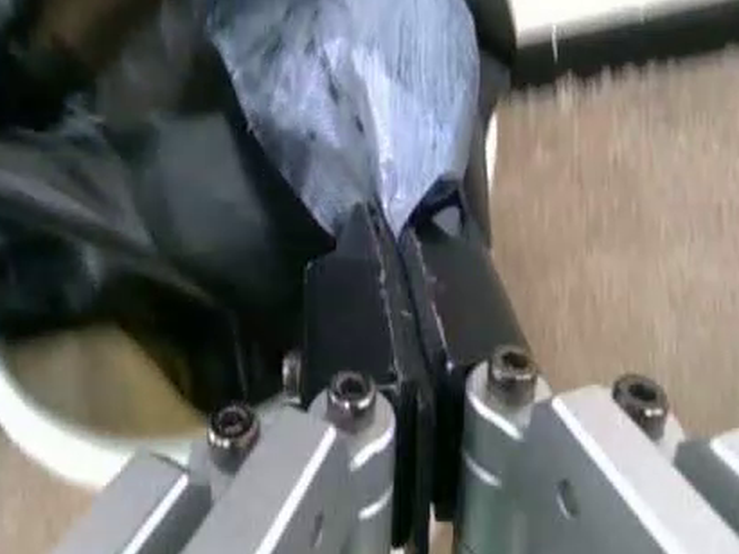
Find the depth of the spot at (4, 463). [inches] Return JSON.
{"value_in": 20.7}
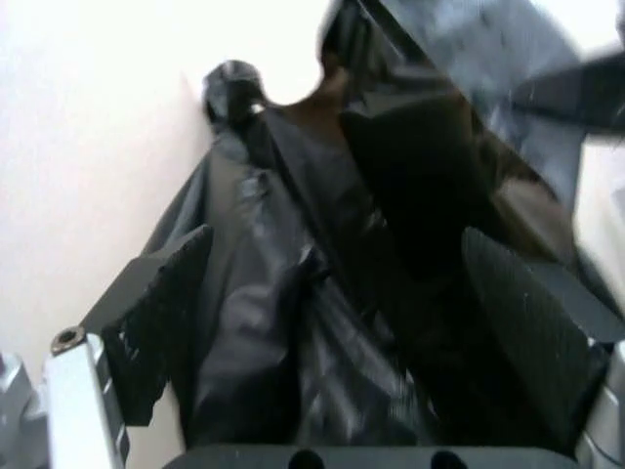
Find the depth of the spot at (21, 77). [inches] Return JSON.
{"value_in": 9.3}
